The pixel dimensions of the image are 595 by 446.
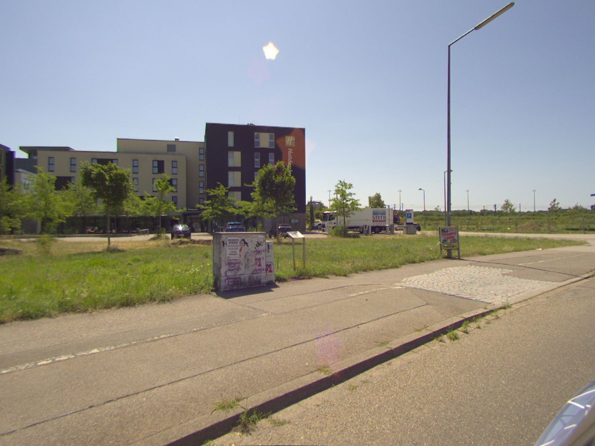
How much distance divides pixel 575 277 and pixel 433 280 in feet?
13.6

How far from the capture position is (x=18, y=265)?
1196 cm

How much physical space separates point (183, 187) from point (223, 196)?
1888cm

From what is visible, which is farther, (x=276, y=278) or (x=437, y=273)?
(x=437, y=273)

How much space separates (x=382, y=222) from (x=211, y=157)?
2661 centimetres

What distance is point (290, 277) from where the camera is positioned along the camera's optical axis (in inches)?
349

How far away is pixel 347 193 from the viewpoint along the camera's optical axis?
36.9 meters

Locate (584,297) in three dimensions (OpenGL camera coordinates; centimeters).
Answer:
(566, -142, -753)

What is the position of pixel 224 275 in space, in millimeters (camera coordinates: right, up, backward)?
(-1440, -1004, -7234)

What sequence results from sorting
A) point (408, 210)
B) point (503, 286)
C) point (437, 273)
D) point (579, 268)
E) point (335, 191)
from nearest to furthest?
point (503, 286)
point (437, 273)
point (579, 268)
point (335, 191)
point (408, 210)

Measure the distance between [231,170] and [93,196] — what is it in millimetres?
37444

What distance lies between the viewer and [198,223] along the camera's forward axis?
201ft

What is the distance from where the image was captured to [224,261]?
724 centimetres

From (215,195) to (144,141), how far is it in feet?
66.1

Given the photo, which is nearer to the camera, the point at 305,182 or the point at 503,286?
the point at 503,286

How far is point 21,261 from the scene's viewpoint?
519 inches

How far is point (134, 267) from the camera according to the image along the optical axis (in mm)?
10754

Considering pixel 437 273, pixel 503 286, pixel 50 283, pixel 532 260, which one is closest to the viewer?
pixel 50 283

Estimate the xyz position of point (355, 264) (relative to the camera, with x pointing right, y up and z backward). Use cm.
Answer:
(163, -114, -1060)

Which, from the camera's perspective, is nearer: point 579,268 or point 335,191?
point 579,268

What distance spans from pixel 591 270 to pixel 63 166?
67.1 meters

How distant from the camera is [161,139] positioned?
65368 mm

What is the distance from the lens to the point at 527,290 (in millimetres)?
8068
